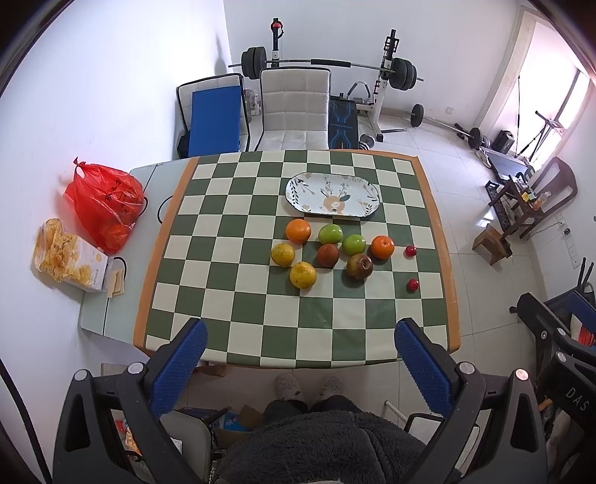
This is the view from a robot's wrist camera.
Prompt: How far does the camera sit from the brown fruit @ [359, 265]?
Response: Its depth is about 0.514 meters.

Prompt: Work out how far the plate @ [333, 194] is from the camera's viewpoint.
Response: The depth is 0.661 meters.

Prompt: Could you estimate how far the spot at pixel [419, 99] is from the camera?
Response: I'd say 1.904 meters.

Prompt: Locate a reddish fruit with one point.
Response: [328, 255]

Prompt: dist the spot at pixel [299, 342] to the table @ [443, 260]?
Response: Roughly 0.466 meters in a straight line.

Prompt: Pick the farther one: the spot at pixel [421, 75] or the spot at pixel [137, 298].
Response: The spot at pixel [421, 75], I'd say.

